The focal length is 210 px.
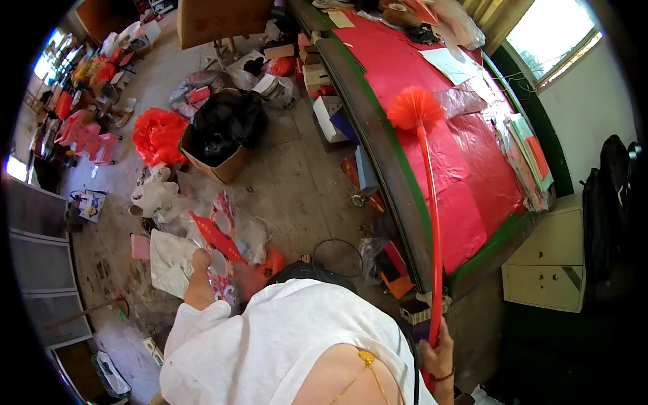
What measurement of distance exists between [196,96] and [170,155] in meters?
0.555

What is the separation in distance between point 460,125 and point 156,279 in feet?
6.772

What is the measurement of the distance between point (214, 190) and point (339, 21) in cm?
136.6

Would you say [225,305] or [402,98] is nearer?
[225,305]

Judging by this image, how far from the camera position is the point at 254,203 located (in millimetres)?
1394

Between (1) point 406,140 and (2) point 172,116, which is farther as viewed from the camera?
(2) point 172,116

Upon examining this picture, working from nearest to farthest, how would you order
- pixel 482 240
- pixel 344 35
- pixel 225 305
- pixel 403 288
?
pixel 225 305
pixel 482 240
pixel 344 35
pixel 403 288

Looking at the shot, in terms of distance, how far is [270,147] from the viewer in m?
1.534

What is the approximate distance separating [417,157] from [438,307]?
55.9 cm

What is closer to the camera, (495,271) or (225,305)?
(225,305)

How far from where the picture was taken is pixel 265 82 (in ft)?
4.767

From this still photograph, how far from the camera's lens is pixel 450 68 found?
881 mm

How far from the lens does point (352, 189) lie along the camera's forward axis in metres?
1.452

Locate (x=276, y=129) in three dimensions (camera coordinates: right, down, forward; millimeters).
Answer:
(-393, -563, 1546)

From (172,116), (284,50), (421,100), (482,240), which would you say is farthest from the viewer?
(284,50)

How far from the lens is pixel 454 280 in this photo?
0.637 m

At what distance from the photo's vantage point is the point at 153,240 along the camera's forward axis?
1037mm

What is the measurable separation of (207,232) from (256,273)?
0.521 meters

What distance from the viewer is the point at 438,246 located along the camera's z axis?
426 millimetres

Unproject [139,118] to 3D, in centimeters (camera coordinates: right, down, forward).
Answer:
(-180.1, -79.6, 126.9)

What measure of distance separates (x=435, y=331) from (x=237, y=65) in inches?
96.31

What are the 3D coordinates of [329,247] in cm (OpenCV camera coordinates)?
(2.2, 30.3, 131.7)

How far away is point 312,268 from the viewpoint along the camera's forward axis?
0.525 metres
